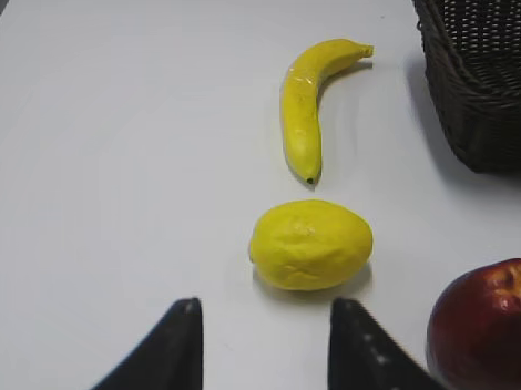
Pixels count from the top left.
What forward distance along the approach axis separates the fingertips from the basket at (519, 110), in cm?
around 26 centimeters
Along the approach axis, how far is the banana ahead of the jaws, in cm?
around 38 centimeters
Would you need to slide right to line up with the banana?
yes
